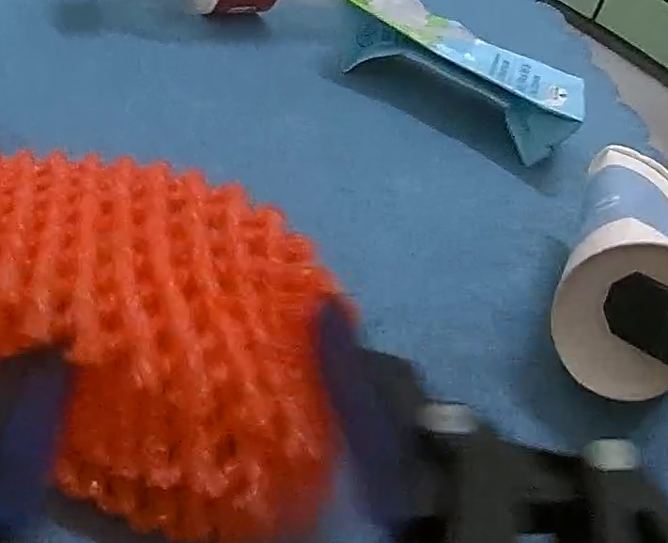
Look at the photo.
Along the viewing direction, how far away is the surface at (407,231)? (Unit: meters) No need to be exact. 0.20
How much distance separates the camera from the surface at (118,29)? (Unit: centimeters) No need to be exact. 22
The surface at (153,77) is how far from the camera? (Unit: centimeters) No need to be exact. 21
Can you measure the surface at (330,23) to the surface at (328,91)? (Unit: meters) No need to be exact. 0.06
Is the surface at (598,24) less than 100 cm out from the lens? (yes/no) no
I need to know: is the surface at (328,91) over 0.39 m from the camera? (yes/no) no
